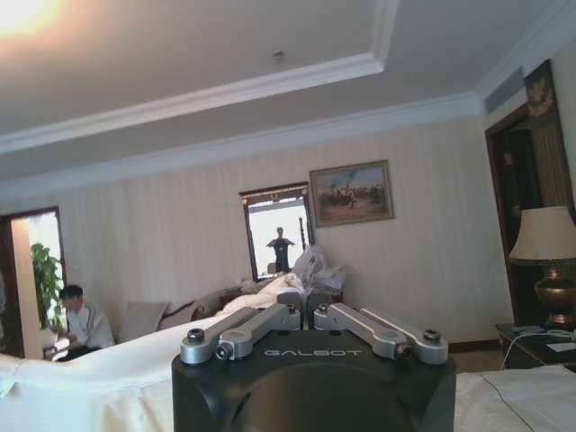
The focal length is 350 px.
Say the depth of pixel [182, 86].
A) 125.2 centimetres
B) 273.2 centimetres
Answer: B)
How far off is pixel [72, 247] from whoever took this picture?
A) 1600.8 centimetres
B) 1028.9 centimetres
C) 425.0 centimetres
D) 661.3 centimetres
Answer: C)
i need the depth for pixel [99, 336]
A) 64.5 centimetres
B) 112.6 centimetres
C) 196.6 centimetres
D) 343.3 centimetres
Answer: D)
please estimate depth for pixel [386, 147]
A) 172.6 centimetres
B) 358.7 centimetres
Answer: B)
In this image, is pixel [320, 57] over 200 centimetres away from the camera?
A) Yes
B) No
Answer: A)
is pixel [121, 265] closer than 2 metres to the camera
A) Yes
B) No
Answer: B)
